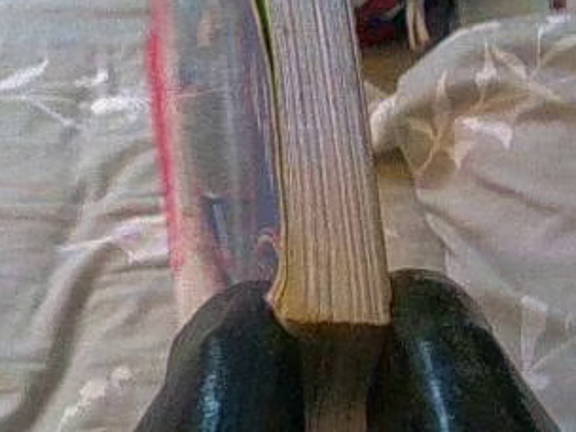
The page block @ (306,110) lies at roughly 9.1 cm from the camera.
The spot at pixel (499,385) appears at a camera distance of 7.0 cm.
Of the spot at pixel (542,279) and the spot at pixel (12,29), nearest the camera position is the spot at pixel (542,279).
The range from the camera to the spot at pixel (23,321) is 44.5 cm.
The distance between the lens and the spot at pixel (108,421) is 39.5 cm.
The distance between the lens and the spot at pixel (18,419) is 39.5 cm.
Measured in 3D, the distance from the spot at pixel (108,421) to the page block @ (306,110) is 34.3 cm.
